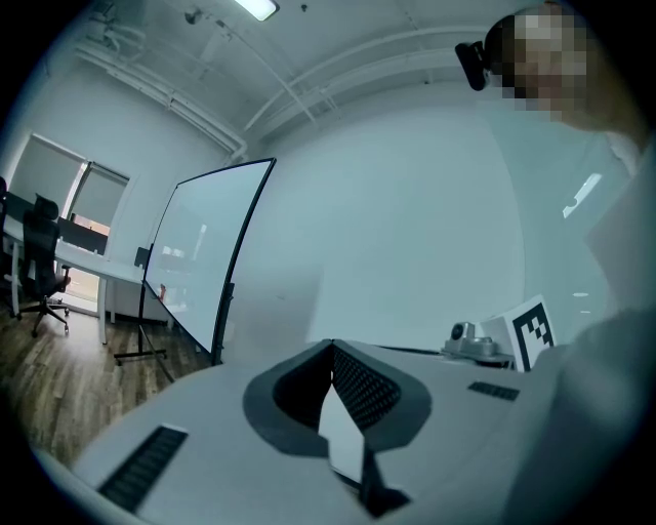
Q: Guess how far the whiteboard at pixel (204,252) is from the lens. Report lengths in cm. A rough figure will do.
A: About 61 centimeters
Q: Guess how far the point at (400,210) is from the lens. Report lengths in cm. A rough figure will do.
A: About 80 centimeters
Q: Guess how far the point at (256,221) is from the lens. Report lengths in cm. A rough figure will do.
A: About 159 centimeters
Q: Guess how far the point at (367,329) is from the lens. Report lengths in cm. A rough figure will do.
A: About 73 centimeters
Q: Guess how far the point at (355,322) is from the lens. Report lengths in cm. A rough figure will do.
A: About 77 centimeters
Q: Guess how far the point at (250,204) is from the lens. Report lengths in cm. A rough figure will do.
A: About 56 centimeters
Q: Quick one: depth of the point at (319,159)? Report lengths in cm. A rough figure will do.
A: About 132 centimeters
